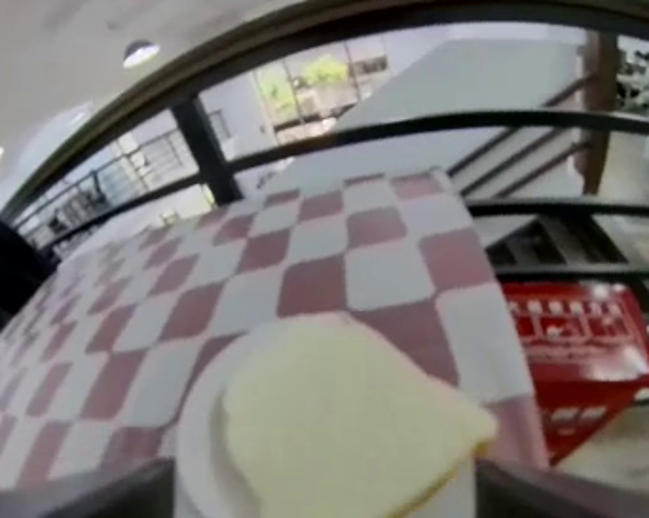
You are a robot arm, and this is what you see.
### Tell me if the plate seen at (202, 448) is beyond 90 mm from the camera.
Yep

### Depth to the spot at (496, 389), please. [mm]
135

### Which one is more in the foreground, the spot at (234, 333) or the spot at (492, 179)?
spot at (234, 333)

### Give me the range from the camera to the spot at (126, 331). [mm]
282

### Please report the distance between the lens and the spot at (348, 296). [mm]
232

